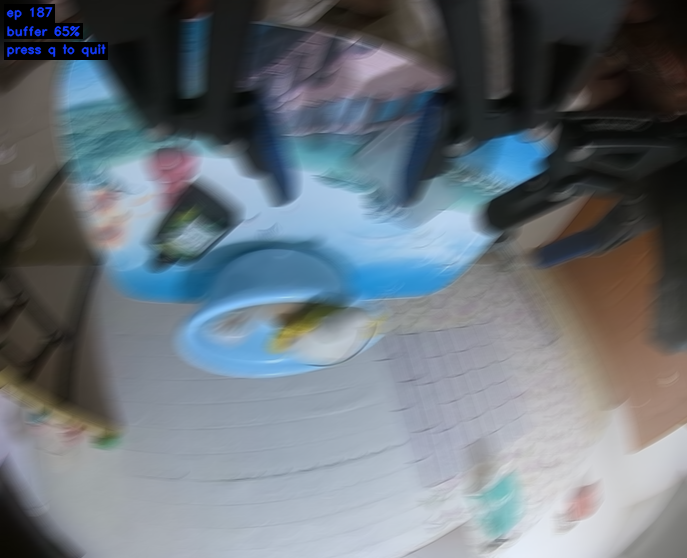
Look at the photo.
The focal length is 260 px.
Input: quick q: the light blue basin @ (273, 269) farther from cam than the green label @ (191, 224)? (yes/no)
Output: yes
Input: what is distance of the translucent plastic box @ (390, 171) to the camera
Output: approximately 21.2 centimetres
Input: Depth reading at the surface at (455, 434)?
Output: approximately 73.3 centimetres
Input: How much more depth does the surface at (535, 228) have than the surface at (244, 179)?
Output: approximately 122.8 centimetres
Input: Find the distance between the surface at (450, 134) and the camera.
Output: approximately 7.0 centimetres
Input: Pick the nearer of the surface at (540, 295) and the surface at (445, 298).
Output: the surface at (445, 298)
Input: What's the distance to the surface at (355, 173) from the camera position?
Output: approximately 24.1 centimetres
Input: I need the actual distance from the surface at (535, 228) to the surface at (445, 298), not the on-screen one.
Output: approximately 97.5 centimetres
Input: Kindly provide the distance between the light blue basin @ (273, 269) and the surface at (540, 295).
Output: approximately 183.0 centimetres
